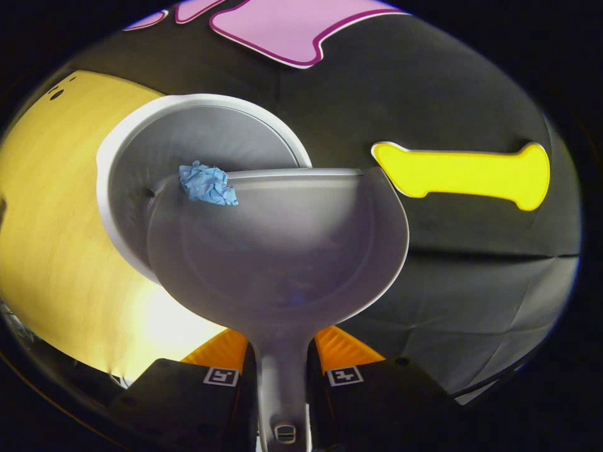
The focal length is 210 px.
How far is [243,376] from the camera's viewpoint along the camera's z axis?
2.44 inches

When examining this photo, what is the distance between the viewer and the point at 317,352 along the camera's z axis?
0.086 m

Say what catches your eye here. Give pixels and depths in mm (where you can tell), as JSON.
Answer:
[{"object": "grey dustpan", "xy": [284, 251], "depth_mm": 170}, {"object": "white ribbed garbage bin", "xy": [127, 156]}]

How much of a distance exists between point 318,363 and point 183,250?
0.146m

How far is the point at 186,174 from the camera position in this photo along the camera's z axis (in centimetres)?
16.3

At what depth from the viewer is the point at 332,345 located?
0.306 ft

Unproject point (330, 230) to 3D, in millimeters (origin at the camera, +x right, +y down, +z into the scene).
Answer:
(26, 5, 178)

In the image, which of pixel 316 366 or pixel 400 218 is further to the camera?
pixel 400 218

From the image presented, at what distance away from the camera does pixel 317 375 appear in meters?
0.066

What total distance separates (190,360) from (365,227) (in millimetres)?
174

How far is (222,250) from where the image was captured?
6.48 inches

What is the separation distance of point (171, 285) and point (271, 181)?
0.441 ft

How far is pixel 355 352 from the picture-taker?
0.275 ft

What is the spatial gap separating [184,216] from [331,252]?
14.2cm

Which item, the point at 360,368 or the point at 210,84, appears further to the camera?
the point at 210,84

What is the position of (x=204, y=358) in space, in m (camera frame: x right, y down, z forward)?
(-0.047, 0.077, 0.072)

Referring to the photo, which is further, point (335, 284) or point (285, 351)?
point (335, 284)

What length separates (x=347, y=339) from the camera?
9.9 cm
